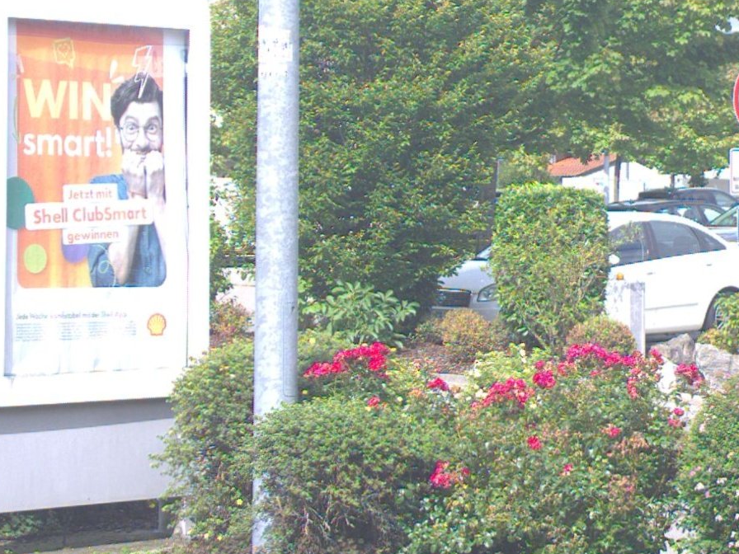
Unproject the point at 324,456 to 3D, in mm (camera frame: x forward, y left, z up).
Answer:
(11549, 181, -727)

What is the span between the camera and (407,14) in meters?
26.2

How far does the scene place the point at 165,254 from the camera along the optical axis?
13713 mm

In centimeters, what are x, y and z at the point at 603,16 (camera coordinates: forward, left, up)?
(2951, -245, 271)

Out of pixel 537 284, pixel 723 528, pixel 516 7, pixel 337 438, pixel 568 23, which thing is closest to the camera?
pixel 723 528

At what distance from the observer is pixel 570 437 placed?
1124 cm

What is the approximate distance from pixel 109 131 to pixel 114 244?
535 mm

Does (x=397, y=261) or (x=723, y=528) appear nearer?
(x=723, y=528)

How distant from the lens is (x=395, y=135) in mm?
26255

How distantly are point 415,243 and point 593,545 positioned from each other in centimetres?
1658

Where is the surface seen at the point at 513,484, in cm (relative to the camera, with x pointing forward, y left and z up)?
(1164, -59, -85)

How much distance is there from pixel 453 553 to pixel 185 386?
8.42 feet

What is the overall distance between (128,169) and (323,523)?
2625 mm

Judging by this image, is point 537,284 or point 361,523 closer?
point 361,523

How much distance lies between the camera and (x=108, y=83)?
13.5 metres

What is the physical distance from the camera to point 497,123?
26735 millimetres

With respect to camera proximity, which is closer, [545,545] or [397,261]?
[545,545]

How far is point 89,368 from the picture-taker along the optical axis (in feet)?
44.2

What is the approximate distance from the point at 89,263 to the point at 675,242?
17.0 meters

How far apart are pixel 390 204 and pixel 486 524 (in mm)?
15260

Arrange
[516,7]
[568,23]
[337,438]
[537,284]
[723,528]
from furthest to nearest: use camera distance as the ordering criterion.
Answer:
[568,23] > [516,7] > [537,284] > [337,438] > [723,528]

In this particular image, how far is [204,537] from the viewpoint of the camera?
14.1m

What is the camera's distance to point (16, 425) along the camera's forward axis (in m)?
13.2
